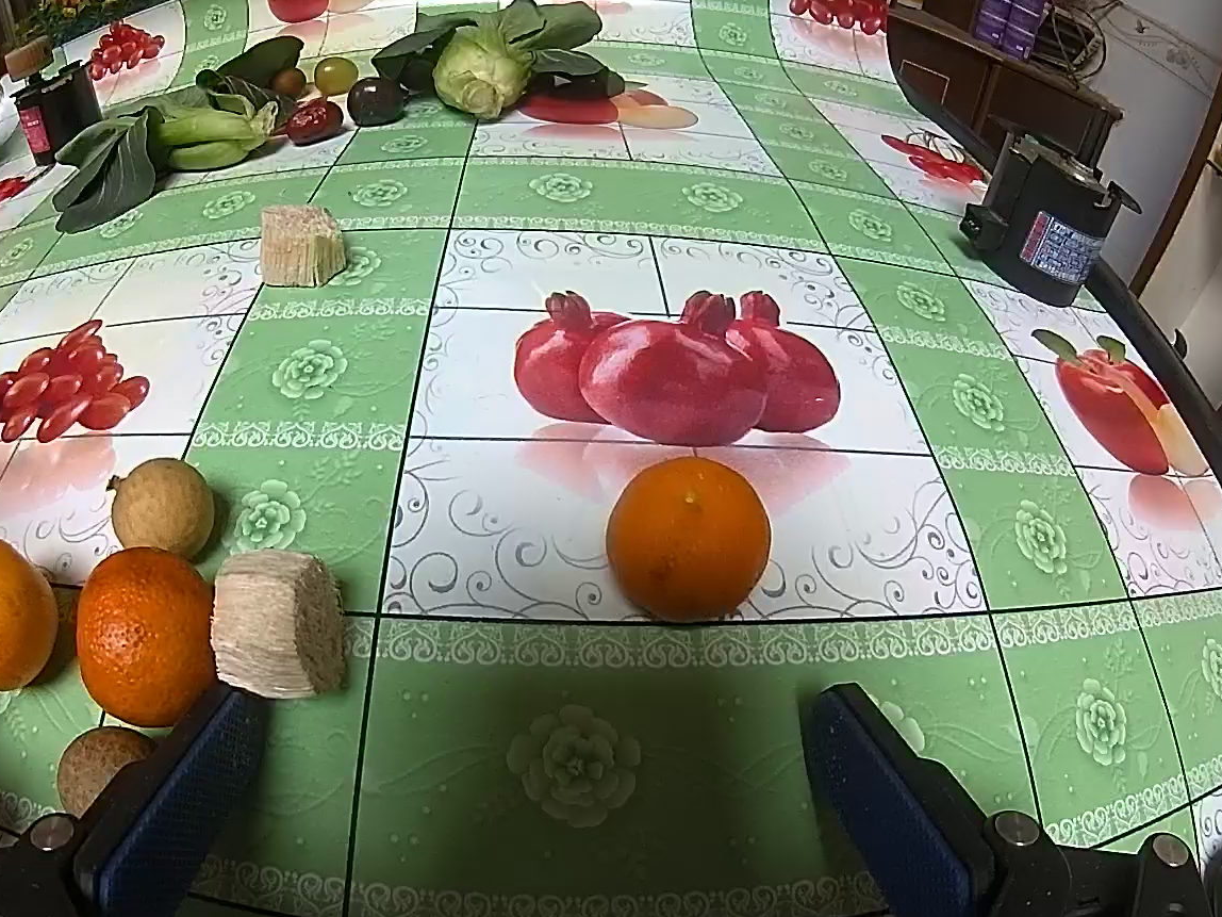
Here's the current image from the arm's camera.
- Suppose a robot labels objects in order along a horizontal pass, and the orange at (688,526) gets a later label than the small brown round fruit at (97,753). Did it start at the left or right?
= left
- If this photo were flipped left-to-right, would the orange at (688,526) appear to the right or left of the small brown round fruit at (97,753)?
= left
